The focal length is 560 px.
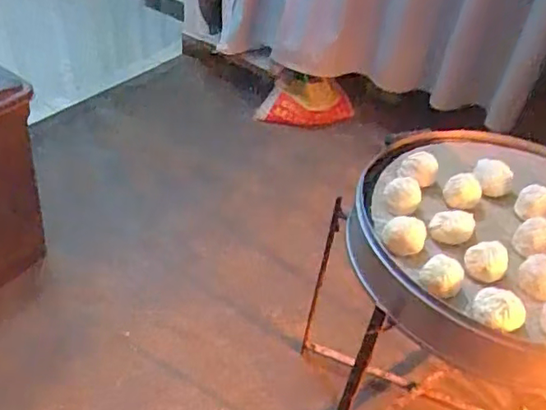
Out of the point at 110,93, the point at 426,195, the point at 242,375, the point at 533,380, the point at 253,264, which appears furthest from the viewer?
the point at 110,93

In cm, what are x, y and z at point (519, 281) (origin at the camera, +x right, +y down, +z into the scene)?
(41.4, 13.0, 97.5)

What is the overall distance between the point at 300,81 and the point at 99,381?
152.7 centimetres

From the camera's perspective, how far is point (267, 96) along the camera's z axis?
8.111 ft

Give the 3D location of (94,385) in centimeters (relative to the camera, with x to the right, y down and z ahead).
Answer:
(-47.1, 47.6, 144.6)

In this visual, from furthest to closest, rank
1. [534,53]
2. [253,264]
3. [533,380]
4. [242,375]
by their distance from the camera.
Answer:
[534,53] → [253,264] → [242,375] → [533,380]

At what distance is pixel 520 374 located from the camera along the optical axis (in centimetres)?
95.0

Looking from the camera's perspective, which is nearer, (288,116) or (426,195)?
(426,195)

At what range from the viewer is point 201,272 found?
5.905 feet

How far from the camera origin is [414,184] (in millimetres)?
1086

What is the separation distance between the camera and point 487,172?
1.149 m

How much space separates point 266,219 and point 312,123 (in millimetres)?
594

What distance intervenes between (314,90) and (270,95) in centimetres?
20.2

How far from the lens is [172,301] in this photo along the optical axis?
170.0 centimetres

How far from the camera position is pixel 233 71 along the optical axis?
264.2 cm

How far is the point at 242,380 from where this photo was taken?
1.517 meters

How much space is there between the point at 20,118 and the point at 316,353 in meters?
0.966

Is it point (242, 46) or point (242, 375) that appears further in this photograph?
point (242, 46)

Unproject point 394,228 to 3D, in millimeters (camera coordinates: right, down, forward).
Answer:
(210, 41, 991)

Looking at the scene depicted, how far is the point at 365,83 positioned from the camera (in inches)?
101.20

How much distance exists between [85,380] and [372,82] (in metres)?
1.807

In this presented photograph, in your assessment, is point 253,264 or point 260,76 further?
point 260,76

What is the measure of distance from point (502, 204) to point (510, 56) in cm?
129.0
